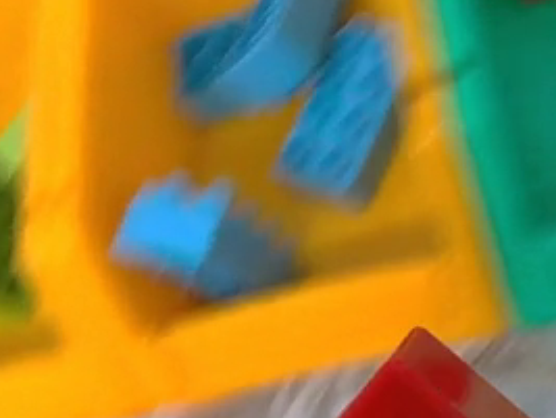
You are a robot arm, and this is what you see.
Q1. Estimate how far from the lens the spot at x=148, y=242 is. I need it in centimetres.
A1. Approx. 24.5 centimetres.

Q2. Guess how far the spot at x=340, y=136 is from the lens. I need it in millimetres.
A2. Approx. 284 millimetres.

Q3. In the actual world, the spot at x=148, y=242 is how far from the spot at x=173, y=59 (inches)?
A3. Approx. 4.2 inches.

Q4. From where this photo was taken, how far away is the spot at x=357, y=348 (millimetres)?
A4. Approx. 241 millimetres.

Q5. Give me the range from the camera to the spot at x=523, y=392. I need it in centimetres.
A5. Approx. 24.6 centimetres.

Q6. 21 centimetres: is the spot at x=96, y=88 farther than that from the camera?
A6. Yes.

